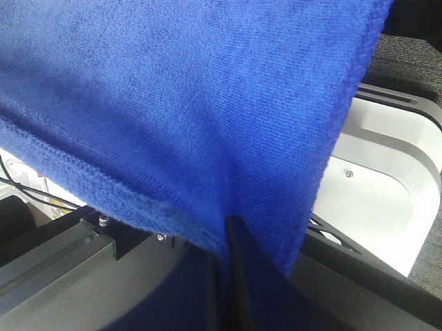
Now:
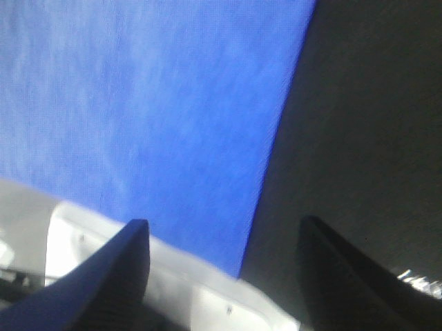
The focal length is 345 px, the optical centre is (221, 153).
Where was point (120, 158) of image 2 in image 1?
out of view
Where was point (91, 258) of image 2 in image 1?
on the gripper
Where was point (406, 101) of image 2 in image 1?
out of view
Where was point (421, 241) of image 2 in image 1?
out of view
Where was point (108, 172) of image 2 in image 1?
out of view
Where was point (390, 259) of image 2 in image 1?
out of view
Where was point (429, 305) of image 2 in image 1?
on the gripper
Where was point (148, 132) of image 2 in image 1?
out of view
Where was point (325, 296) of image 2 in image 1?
on the gripper
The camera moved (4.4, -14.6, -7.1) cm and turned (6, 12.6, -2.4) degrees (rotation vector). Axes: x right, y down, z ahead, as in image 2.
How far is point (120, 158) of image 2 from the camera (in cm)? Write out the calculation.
In image 1: out of view, so can't triangulate
Estimated depth: about 30.4 cm
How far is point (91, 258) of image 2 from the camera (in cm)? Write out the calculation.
In image 1: it moves with the camera, so can't triangulate
Estimated depth: about 8.9 cm
